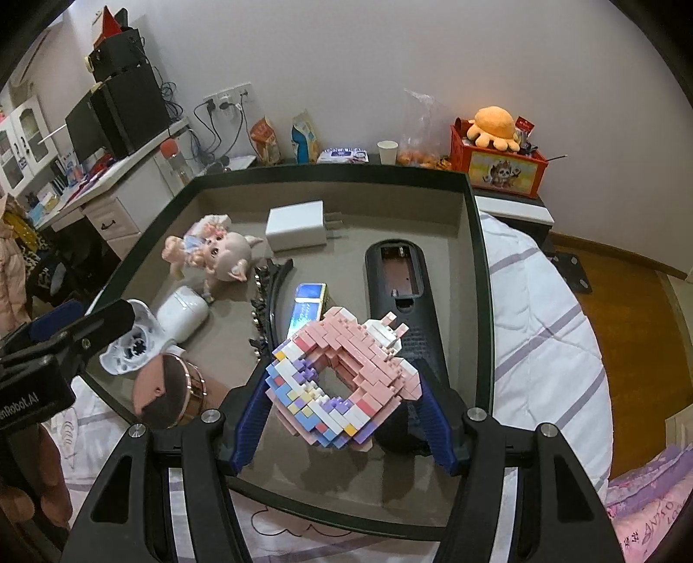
the small white box at [297, 225] grasp width: 2.0in
camera-to-small white box at [297, 225] distance: 8.4in
